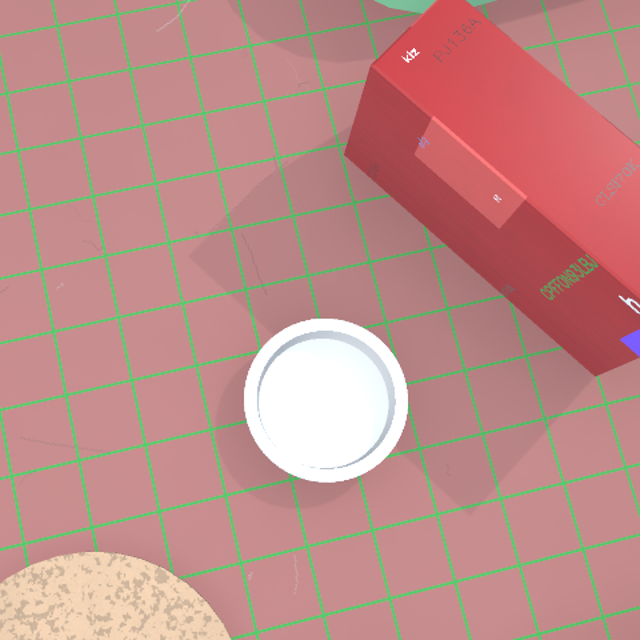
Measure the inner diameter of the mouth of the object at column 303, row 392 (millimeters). about 48 millimeters
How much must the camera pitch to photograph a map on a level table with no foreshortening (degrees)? about 13°
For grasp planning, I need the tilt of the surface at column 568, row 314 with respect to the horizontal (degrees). about 90°
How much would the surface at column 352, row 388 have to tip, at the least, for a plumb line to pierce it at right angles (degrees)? about 0°
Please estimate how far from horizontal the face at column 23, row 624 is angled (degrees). about 0°
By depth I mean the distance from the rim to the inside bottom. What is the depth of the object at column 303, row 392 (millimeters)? about 9 millimeters
